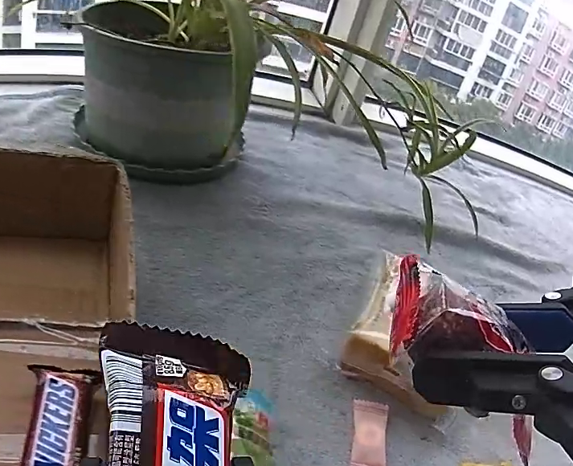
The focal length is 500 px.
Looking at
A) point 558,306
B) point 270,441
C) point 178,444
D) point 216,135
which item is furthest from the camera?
point 216,135

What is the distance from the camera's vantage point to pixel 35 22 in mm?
456

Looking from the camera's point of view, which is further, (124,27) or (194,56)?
(124,27)

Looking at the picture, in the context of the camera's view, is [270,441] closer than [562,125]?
Yes

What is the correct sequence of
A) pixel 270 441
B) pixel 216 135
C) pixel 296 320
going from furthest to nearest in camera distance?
pixel 216 135
pixel 296 320
pixel 270 441

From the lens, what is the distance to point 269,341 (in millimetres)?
289

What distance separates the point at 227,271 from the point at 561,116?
2.271 feet

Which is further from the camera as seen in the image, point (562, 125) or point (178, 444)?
point (562, 125)

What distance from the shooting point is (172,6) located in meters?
0.37

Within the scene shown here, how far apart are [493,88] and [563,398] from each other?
674mm

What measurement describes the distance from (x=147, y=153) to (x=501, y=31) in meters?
0.53

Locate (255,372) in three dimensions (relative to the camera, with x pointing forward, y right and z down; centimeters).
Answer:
(26.7, -1.7, 7.7)

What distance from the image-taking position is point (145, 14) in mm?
395

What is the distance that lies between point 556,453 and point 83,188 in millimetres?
375

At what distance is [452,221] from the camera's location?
499mm

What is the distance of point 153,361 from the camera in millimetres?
110

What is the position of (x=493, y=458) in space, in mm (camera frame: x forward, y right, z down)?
(280, 143, 134)

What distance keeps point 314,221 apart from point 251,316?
12.9cm

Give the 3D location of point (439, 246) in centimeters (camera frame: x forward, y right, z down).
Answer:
(45.0, 14.4, 0.7)

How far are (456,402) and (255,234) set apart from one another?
0.818ft

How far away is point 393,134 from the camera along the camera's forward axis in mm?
624

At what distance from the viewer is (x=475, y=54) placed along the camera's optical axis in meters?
0.63

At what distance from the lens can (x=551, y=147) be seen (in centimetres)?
77.0
